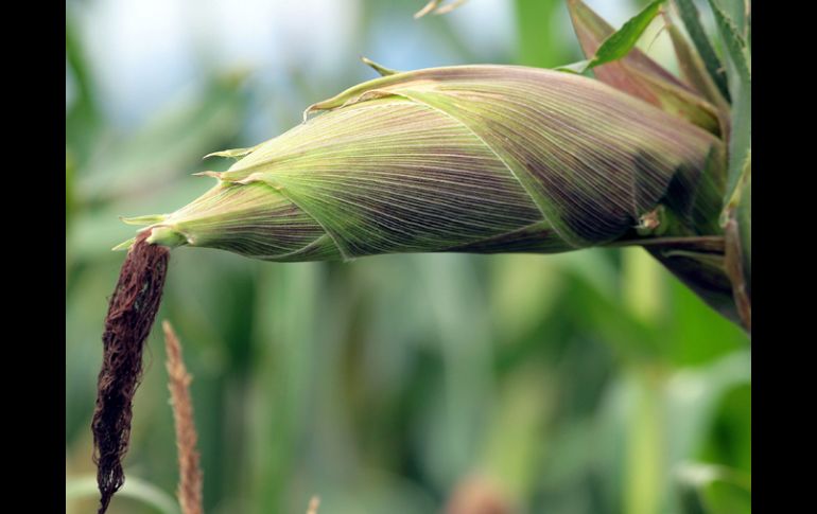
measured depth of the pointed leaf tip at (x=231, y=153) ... 21.3 inches
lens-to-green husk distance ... 20.9 inches
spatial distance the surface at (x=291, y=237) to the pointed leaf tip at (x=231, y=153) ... 1.7 inches
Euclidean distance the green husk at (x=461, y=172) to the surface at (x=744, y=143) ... 5.0 inches
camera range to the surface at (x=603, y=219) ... 22.1 inches
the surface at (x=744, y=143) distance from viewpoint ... 22.5 inches
